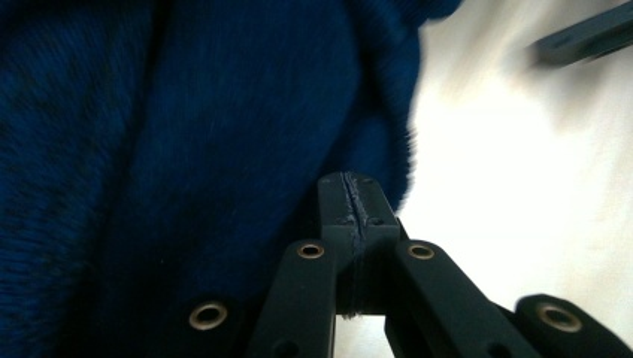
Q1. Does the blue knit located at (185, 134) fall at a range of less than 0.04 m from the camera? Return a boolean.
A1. False

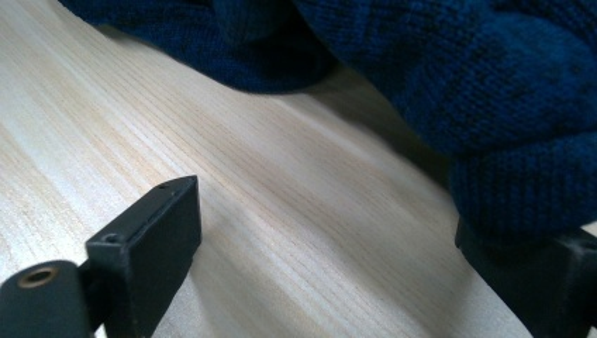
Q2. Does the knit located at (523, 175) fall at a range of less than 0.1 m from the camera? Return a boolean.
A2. True

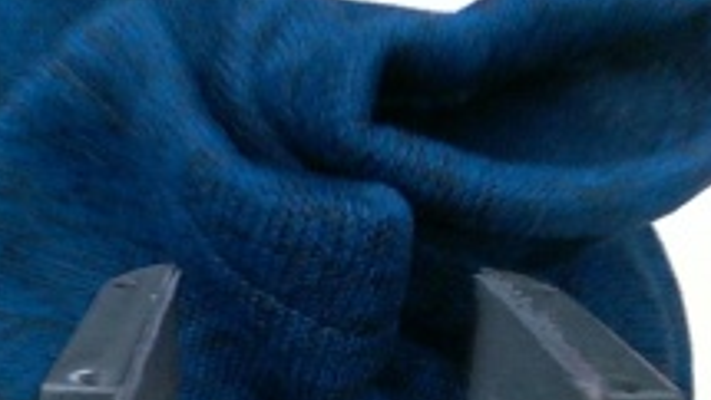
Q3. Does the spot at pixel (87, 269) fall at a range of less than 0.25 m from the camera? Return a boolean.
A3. True

